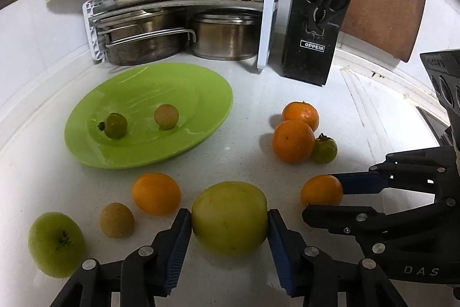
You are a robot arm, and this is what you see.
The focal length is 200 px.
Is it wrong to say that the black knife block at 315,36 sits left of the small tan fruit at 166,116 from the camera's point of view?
Yes
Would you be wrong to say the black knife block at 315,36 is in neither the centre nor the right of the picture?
Yes
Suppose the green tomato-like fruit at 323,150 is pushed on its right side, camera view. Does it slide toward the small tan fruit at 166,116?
Yes
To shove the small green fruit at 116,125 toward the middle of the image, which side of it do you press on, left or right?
Left
